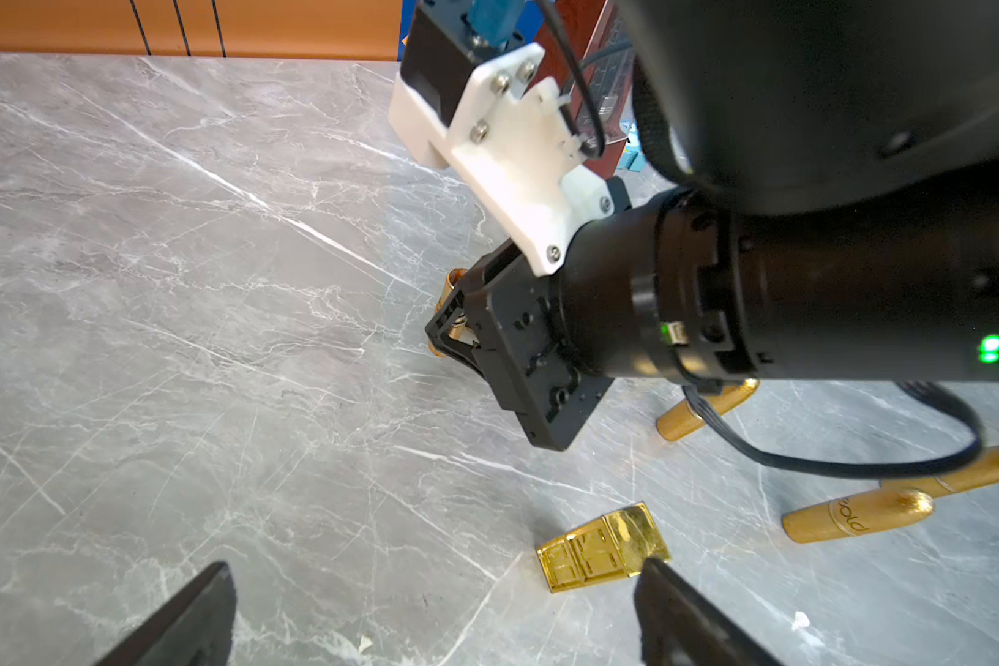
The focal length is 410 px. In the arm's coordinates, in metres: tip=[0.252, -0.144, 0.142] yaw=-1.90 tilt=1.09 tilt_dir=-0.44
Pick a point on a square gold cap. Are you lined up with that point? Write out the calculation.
Square gold cap: pixel (602, 551)
Going straight down, the gripper lands at: (384, 618)
Gap right in the picture ≈ 0.085 m
Gap up in the picture ≈ 0.021 m
Picture right, in the arm's axes = (cos(yaw), sin(yaw)) = (cos(-1.90), sin(-1.90)) = (-0.323, -0.946)
Picture up, in the arm's axes = (-sin(yaw), cos(yaw)) = (0.946, -0.323)
Move = gap right × picture right + gap up × picture up = 0.085 × (-0.323, -0.946) + 0.021 × (0.946, -0.323) = (-0.008, -0.087) m
New position = tip + move = (0.252, -0.144) + (-0.008, -0.087) = (0.244, -0.231) m
Distance to move = √((-0.008)² + (-0.087)²) = 0.087 m
Lined up (within 0.02 m)? 0.087 ≥ 0.02, so no
